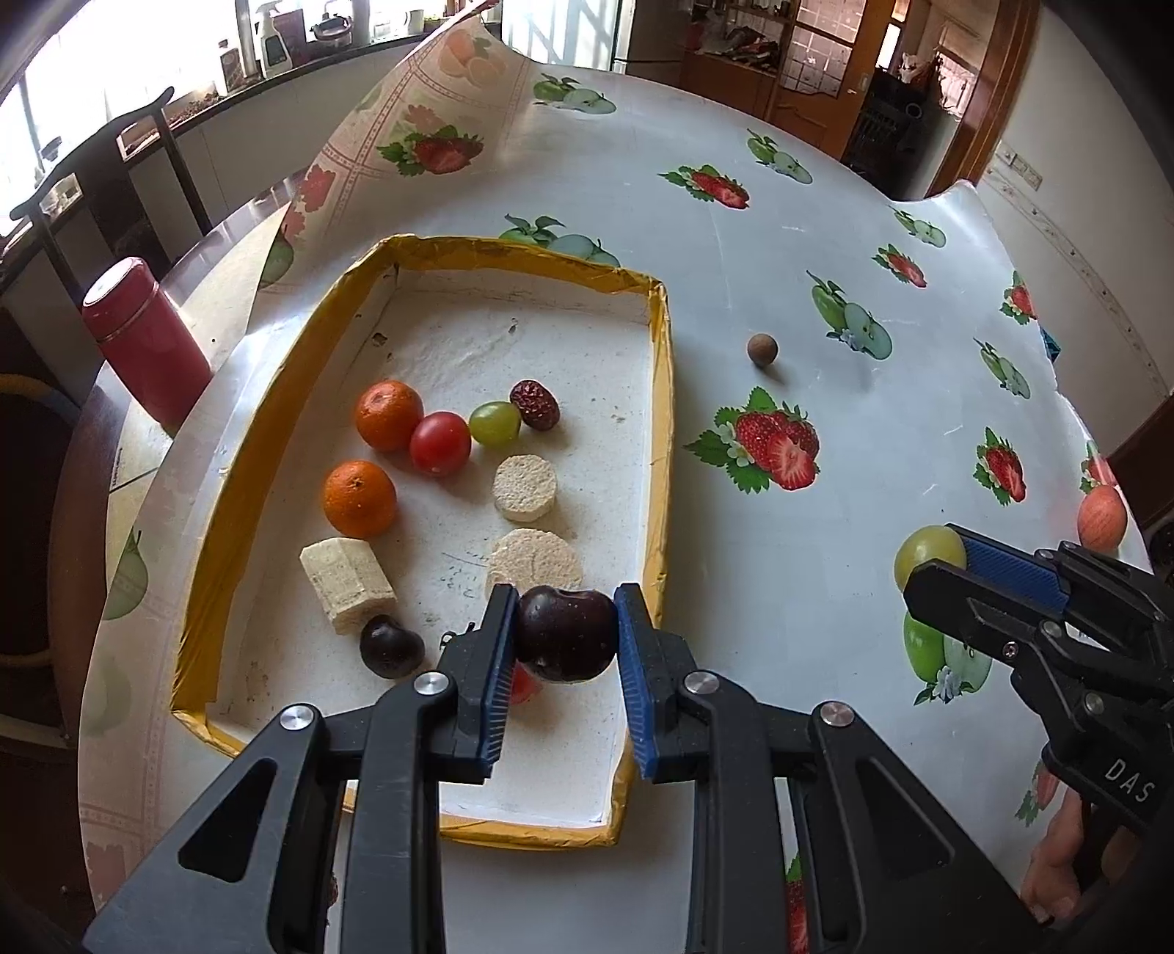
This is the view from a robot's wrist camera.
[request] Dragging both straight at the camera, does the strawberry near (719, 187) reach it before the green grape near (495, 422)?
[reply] No
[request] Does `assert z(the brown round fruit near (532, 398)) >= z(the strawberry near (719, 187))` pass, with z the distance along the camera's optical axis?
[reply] No
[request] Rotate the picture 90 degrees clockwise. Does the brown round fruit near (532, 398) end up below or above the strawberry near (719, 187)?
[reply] Above
